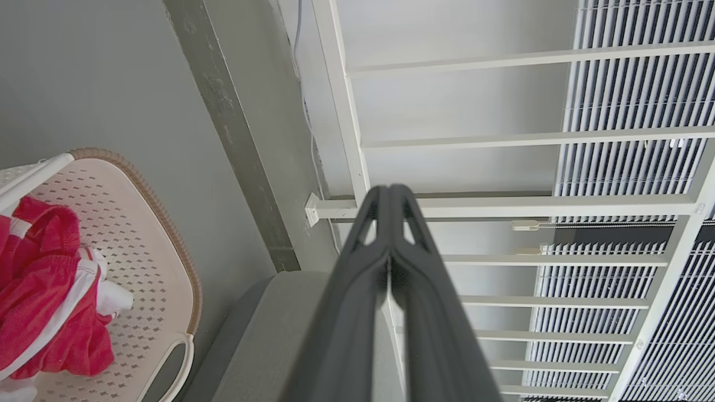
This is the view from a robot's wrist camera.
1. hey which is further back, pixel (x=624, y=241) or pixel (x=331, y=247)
Pixel (x=331, y=247)
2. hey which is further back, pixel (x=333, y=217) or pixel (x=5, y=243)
Pixel (x=333, y=217)
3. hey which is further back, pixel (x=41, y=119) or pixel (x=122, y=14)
Pixel (x=122, y=14)
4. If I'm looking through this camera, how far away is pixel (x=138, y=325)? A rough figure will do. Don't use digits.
Fifty centimetres
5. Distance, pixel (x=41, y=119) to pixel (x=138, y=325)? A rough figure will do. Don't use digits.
Twenty-eight centimetres
